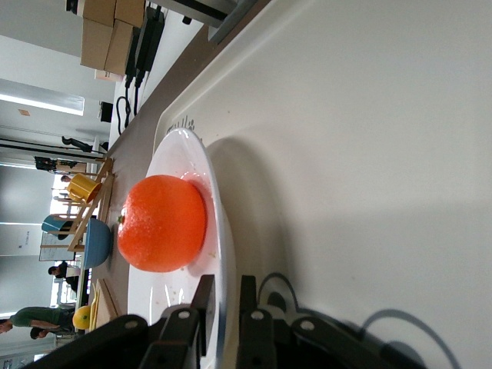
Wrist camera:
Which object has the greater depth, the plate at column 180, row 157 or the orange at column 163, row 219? My answer is the plate.
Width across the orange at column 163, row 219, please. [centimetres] Something like 6.0 cm.
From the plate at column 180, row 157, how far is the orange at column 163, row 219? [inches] Looks like 2.3 in.
